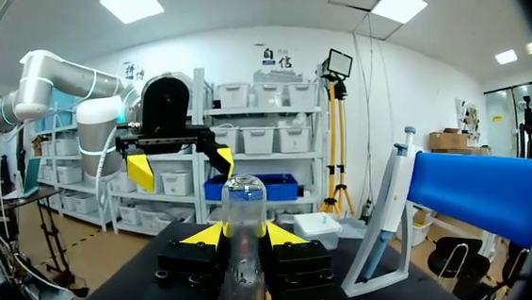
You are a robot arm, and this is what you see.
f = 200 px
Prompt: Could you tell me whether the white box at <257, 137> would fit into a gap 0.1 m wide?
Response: no

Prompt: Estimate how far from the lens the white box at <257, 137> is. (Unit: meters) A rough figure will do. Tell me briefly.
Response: 1.7 m.

